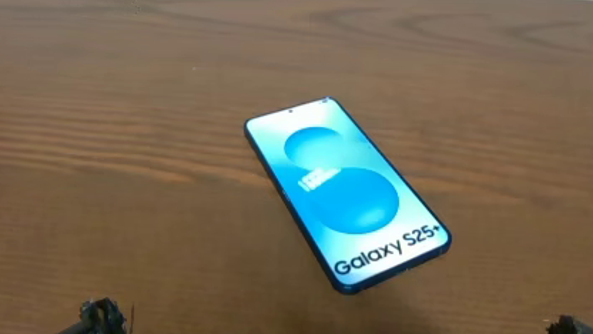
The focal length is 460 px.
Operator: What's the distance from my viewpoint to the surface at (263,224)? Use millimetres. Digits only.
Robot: 281
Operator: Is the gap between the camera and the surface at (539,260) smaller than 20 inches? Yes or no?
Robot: Yes.
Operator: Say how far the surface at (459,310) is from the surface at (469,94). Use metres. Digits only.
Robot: 0.207
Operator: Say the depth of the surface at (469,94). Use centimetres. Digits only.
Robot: 37.9
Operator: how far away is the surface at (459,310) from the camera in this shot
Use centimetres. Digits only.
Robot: 23.4
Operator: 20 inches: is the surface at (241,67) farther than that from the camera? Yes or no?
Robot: No.
